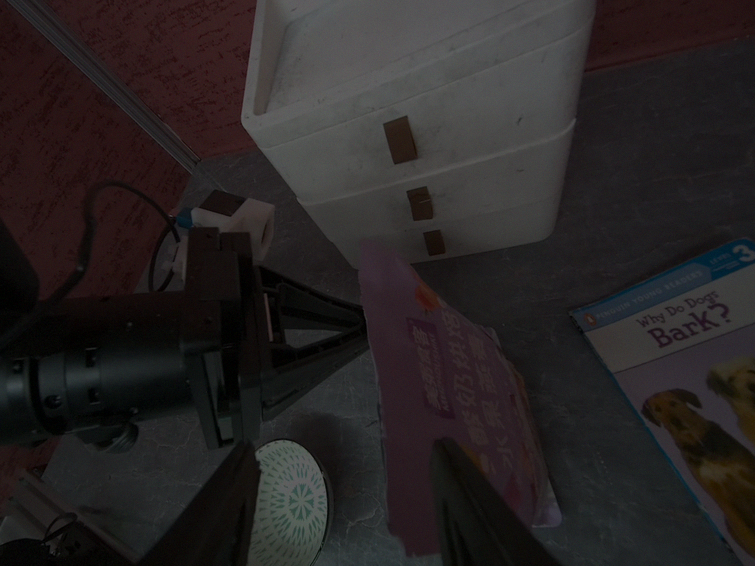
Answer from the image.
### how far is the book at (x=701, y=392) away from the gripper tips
About 350 mm.

